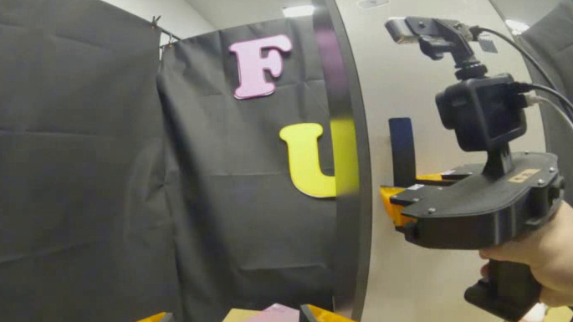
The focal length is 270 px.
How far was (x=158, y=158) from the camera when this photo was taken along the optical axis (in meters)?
0.977

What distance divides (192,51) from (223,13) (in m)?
1.924

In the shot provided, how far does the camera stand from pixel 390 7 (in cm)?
35.0

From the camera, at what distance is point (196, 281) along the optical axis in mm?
957

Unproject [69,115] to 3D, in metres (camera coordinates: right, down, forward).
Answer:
(-0.665, -0.178, 0.622)

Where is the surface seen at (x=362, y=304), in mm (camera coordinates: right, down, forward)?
(132, 246, 351)

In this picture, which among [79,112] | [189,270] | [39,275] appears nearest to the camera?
[39,275]

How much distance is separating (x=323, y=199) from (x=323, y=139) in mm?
255

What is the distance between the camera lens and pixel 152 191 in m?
0.911

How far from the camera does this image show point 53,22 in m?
0.529

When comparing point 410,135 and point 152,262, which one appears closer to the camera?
point 410,135

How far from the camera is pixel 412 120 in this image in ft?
1.130

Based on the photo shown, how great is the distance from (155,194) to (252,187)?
374 mm

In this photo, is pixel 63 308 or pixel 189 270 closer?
pixel 63 308

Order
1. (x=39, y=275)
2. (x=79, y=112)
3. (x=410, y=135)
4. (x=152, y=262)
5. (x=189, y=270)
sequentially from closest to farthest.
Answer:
1. (x=410, y=135)
2. (x=39, y=275)
3. (x=79, y=112)
4. (x=152, y=262)
5. (x=189, y=270)

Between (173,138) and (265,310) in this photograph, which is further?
(173,138)

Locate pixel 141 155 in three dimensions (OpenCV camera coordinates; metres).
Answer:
(-0.547, -0.030, 0.912)

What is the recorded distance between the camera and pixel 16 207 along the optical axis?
1.349ft

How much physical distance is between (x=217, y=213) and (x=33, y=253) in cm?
68.1

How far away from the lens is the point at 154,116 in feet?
3.333

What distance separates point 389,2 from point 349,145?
287 millimetres

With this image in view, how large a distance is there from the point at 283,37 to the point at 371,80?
0.920m

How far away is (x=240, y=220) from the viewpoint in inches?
38.14
